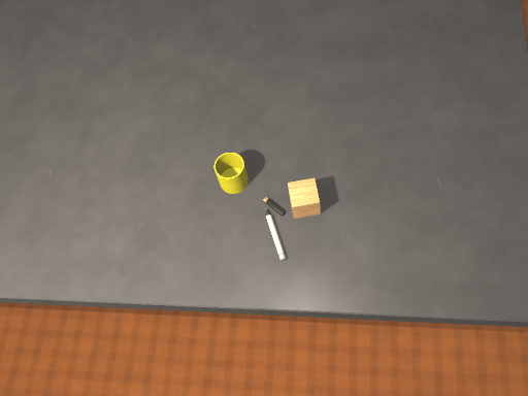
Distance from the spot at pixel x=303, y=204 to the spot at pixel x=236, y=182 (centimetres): 11.8
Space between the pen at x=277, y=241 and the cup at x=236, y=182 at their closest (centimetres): 5.3
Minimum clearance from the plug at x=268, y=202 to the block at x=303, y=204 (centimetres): 1.1
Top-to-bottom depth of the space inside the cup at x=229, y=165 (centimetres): 4.7
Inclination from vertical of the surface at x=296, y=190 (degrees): 90
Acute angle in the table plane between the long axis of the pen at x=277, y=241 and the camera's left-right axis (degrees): 73
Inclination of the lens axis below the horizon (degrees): 63
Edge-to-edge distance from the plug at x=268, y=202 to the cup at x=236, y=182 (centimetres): 3.9
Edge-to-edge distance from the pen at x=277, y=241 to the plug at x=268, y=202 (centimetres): 0.6
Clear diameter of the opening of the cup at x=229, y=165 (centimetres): 4.5
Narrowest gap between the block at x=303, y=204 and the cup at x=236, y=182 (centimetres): 7.4
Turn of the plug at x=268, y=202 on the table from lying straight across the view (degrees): 44
